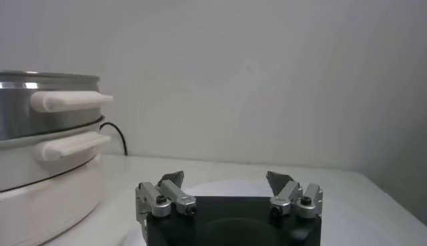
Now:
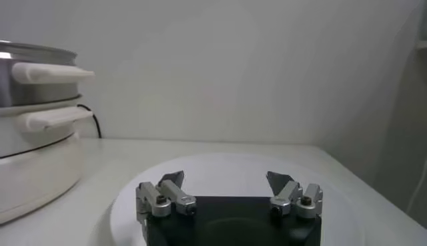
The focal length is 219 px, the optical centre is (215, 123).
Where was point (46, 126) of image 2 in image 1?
[61, 156]
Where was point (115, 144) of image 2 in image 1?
[139, 163]
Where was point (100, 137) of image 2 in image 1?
[125, 154]
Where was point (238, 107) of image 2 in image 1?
[267, 127]
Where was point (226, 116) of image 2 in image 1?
[254, 136]
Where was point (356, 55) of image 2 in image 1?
[409, 68]
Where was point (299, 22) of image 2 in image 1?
[337, 34]
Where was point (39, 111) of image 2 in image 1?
[56, 140]
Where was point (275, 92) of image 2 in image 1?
[309, 111]
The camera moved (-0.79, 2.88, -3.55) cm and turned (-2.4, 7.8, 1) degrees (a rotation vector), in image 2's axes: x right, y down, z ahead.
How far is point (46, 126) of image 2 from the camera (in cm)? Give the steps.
Match in image 1: (61, 156)
Lens distortion: small
Without the rotation = (61, 156) rotated by (2.4, -7.8, -1) degrees = (13, 153)
Shift in x = 13 - 46 = -33 px
Pixels from centre = 13 - 215 = -202 px
Depth = (focal length * move right - pixels from centre * move ahead) / shift = (219 * (-0.79) - (-202) * (-3.55)) / (-33) = (-173.01 - 717.1) / (-33) = -890.11 / (-33) = 27.0 cm
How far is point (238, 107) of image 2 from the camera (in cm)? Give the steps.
Match in image 1: (267, 127)
Lens distortion: small
Without the rotation = (267, 127) rotated by (2.4, -7.8, -1) degrees = (236, 117)
Shift in y = 117 - 107 = 10 px
Pixels from centre = 117 - 123 = -6 px
Depth = (focal length * move down - pixels from centre * move ahead) / shift = (219 * 2.88 - (-6) * (-3.55)) / 10 = (630.72 - 21.3) / 10 = 609.42 / 10 = 60.9 cm
